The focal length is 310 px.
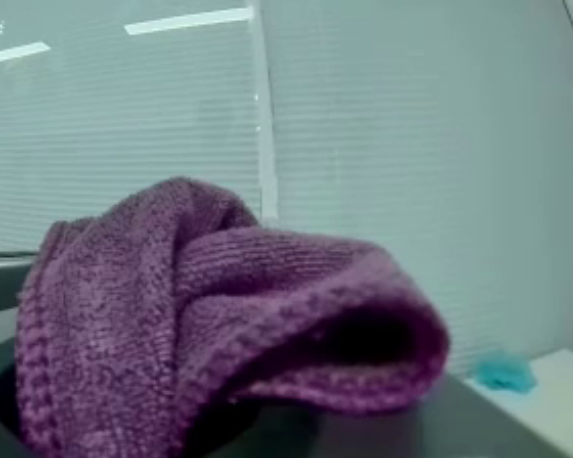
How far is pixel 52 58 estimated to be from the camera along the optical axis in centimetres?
63.4

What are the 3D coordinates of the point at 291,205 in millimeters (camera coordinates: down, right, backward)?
(-56, 13, -787)

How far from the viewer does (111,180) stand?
706 millimetres

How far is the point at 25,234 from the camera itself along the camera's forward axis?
0.687 meters

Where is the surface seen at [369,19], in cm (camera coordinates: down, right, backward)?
(-52.7, 26.6, -75.9)

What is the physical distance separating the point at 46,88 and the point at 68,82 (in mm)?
85

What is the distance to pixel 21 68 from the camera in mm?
619

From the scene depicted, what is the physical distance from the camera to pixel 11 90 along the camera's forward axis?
62.4cm

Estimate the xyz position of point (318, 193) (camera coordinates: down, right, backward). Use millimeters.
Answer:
(-84, 78, -792)

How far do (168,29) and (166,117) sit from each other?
26.1cm

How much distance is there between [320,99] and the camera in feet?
2.520

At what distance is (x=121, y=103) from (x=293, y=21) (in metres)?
0.524

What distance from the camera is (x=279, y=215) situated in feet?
2.568

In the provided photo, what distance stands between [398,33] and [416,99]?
18.1 centimetres

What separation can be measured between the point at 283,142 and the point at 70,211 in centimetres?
60.0

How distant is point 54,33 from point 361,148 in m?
0.966

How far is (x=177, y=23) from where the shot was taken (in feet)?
2.239

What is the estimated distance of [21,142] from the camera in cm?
65.3
